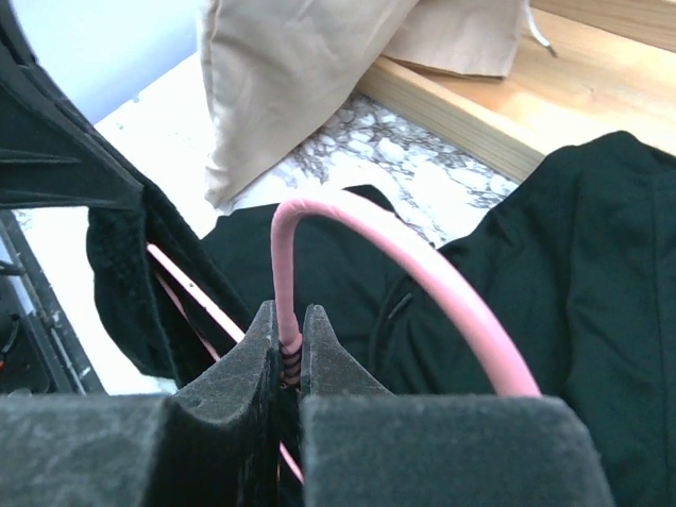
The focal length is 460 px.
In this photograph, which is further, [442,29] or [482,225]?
[442,29]

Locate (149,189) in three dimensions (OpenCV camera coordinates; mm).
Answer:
(-102, -34, 244)

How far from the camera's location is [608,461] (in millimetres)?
289

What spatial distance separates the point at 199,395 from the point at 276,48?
1.100ft

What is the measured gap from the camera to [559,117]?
1.515 ft

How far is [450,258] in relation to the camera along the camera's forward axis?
0.392 meters

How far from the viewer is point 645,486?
0.930ft

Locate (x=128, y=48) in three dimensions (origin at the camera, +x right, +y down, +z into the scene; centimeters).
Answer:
(-30.8, -30.1, 65.8)

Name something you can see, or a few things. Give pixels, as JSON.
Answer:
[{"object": "pink hook", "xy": [417, 274]}]

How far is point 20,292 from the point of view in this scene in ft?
1.628

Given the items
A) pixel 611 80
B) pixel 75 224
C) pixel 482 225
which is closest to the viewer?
pixel 482 225

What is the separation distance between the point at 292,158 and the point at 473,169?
0.195 m

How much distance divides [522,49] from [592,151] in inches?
8.17

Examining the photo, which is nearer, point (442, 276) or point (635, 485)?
point (442, 276)

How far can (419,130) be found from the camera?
1.638 feet

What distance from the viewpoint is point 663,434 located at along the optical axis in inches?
11.41

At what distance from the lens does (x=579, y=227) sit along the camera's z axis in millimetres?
358

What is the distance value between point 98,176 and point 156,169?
352 millimetres
